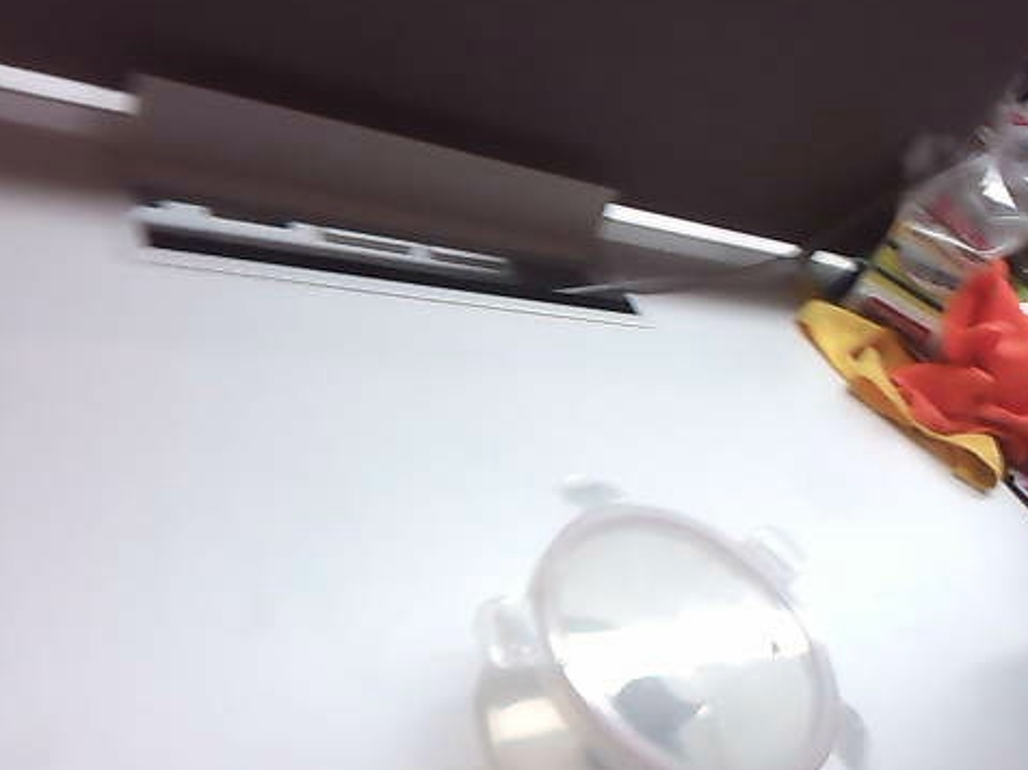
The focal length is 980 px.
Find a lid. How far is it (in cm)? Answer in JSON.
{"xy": [689, 660], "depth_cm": 46.4}
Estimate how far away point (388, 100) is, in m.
0.69
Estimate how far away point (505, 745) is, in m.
0.45
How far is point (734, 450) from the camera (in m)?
0.74
